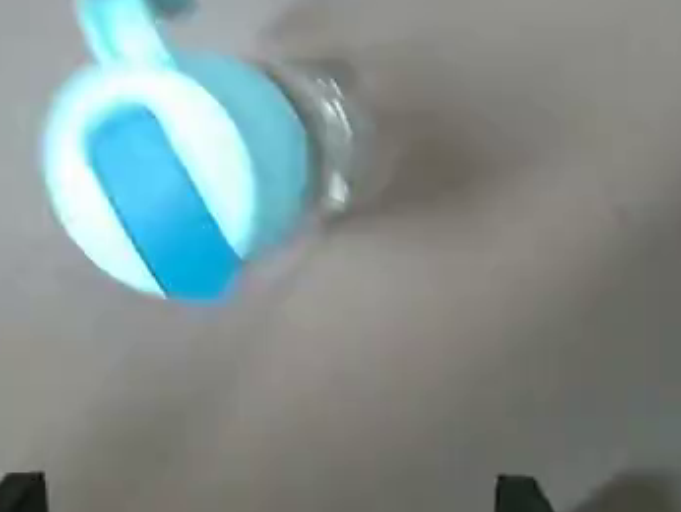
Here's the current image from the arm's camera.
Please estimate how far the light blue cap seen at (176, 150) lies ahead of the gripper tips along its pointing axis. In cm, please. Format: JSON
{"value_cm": 3.9}
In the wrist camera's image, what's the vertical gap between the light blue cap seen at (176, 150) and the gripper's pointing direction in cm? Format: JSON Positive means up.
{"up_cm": 6.8}
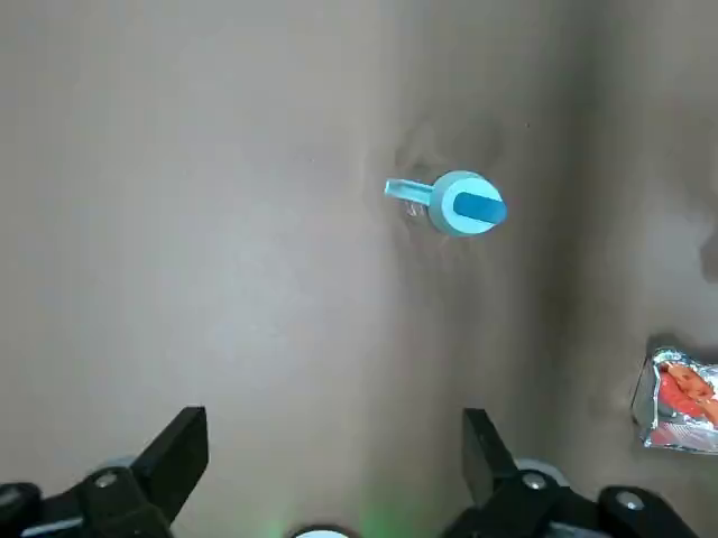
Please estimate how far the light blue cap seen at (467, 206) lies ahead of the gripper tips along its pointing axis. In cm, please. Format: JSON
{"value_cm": 27.0}
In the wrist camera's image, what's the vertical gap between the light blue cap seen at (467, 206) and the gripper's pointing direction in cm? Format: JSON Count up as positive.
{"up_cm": 8.2}
